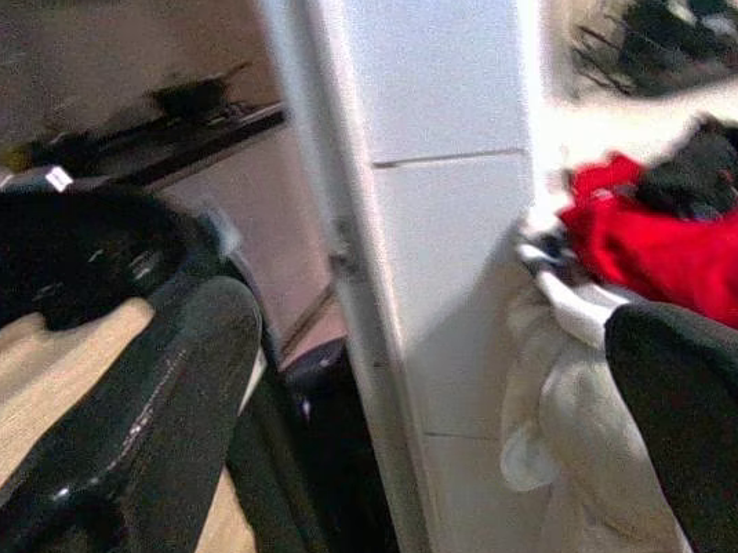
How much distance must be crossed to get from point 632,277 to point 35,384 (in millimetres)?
309

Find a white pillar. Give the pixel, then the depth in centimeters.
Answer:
(426,208), 45.5 centimeters

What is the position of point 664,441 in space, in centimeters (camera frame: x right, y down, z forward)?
(4.6, 2.6, 8.7)

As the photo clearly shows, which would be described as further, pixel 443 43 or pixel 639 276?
pixel 443 43

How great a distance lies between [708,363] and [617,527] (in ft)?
0.936

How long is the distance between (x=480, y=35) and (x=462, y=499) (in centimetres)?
48.2

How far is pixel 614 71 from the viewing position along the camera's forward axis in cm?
77.2

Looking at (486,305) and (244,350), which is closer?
(244,350)

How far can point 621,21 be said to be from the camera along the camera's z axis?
0.831m

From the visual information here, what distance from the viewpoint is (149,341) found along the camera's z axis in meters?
0.076

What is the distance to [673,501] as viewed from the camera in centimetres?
8.6

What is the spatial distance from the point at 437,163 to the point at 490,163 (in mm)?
40

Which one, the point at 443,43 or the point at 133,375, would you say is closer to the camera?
the point at 133,375

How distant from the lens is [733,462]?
69 mm

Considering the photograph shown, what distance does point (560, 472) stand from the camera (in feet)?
1.154

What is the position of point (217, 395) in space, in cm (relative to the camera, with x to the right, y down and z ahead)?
(-2.2, 1.8, 8.5)

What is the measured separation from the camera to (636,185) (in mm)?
327

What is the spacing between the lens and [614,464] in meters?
0.280
